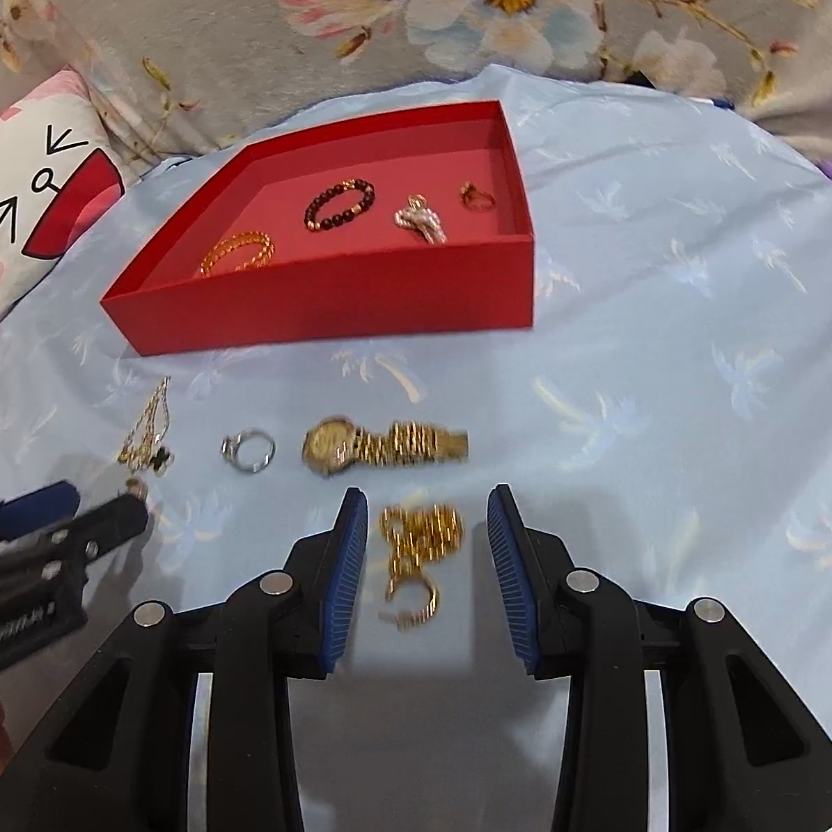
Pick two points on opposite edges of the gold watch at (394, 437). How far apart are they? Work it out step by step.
Actual size ≈ 5.9 cm
Edges: (303, 449), (452, 431)
Size in the image = √((452 − 303)² + (449 − 431)²) = 150 px
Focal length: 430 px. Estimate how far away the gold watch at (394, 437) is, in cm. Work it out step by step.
Depth = focal length × actual size ÷ size in the image = 430 × 5.9 ÷ 150 = 16.9 cm
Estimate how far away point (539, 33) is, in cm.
35.5
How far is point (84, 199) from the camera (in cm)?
41.7
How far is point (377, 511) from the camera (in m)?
0.149
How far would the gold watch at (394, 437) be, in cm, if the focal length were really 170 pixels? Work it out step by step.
Depth = focal length × actual size ÷ size in the image = 170 × 5.9 ÷ 150 = 6.7 cm
